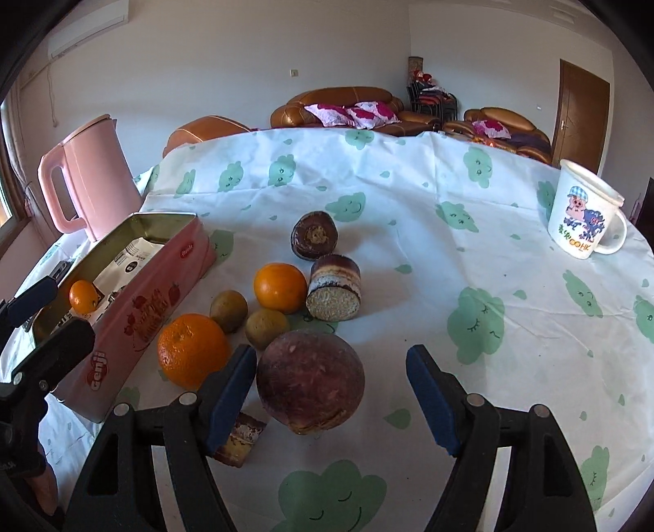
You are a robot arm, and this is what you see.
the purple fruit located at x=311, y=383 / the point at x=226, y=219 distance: 245mm
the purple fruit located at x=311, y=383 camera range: 91mm
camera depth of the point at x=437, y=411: 72mm
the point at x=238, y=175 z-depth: 355mm
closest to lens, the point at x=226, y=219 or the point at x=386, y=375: the point at x=386, y=375
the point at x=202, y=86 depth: 1559mm
